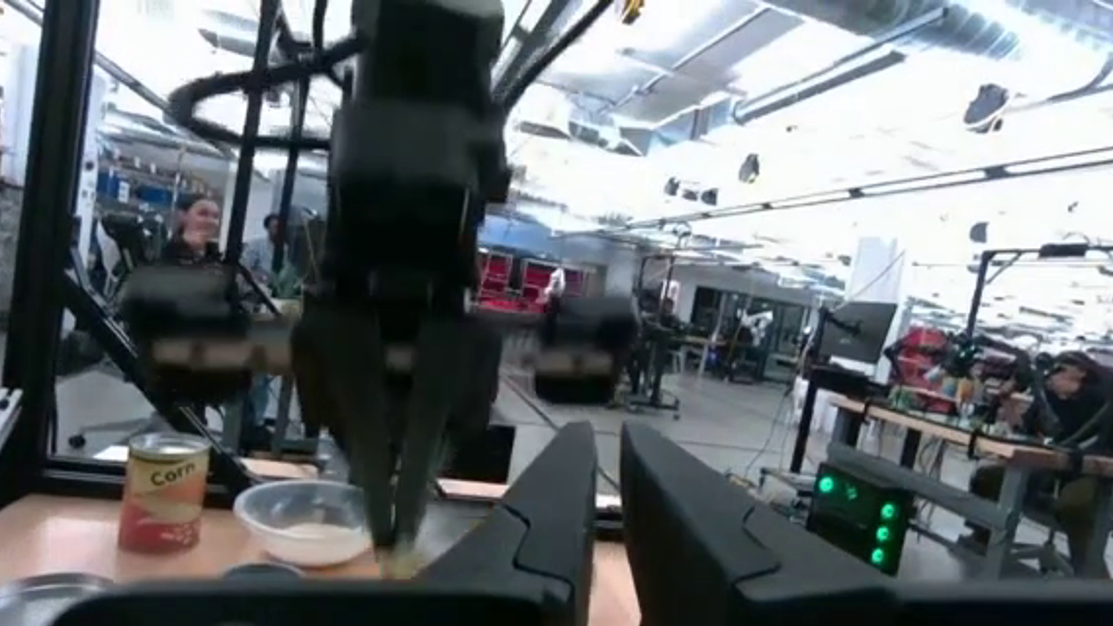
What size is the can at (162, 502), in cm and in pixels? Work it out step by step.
Real span ~ 10.7 cm
Endpoints: (156, 551), (171, 433)
Span in the image = sqrt((171 - 156)**2 + (551 - 433)**2) = 119 px
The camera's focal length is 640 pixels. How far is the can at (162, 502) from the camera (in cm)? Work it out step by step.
Distance from the camera = focal length * real span / span in the image = 640 * 10.7 / 119 = 57.5 cm
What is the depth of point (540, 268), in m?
5.451
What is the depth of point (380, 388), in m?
0.216
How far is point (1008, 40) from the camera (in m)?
3.222
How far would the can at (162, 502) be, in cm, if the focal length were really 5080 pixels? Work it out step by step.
Distance from the camera = focal length * real span / span in the image = 5080 * 10.7 / 119 = 456.8 cm
